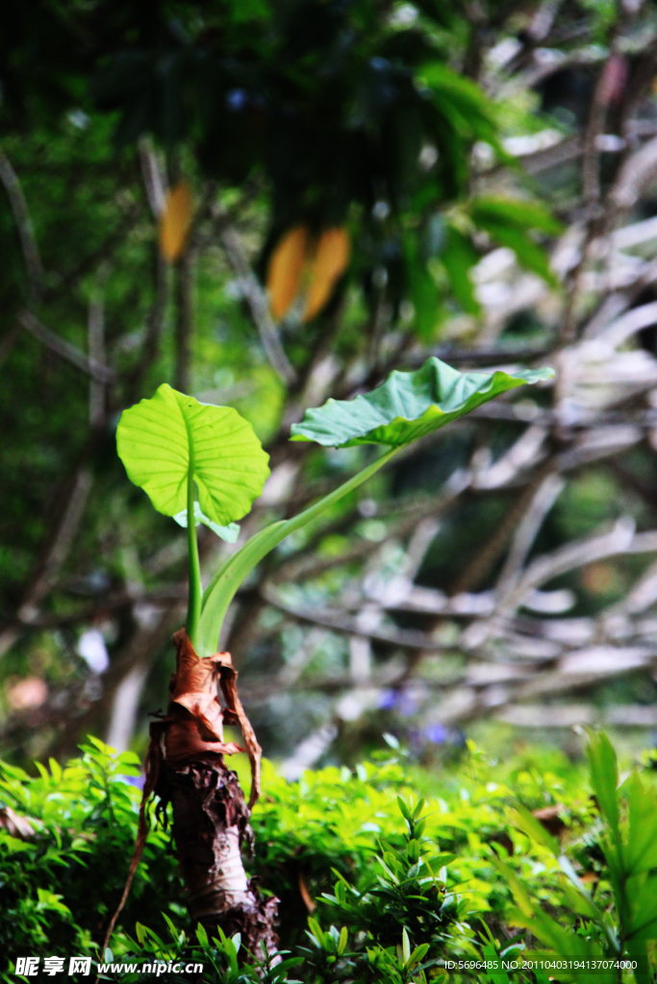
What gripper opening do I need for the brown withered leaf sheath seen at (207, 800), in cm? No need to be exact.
Around 10 centimeters, I'd say.
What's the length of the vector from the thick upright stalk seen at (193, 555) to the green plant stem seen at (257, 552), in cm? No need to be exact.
That's roughly 6 centimeters.
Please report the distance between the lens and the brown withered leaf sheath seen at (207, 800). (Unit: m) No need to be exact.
Roughly 0.96 meters.
